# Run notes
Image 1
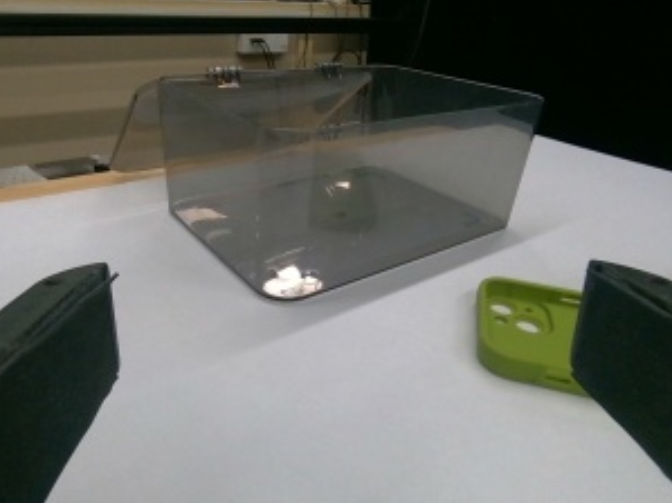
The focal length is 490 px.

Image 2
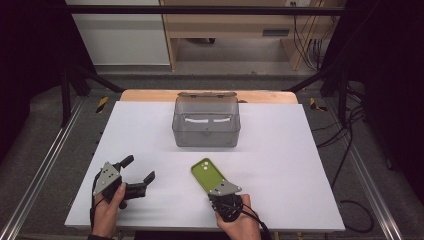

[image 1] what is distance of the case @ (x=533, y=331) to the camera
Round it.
Looks like 11 inches.
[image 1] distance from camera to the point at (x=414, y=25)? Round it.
It's 58 inches away.
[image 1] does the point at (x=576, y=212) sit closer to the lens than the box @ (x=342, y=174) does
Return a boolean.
False
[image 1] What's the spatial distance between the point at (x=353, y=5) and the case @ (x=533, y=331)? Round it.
Looks like 68 inches.
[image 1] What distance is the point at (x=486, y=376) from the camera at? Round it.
About 9 inches.
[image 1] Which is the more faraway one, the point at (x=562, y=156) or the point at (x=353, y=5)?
The point at (x=353, y=5), I'd say.
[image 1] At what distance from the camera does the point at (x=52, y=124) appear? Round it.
Somewhere near 50 inches.
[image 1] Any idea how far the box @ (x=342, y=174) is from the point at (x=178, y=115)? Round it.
I get 5 inches.
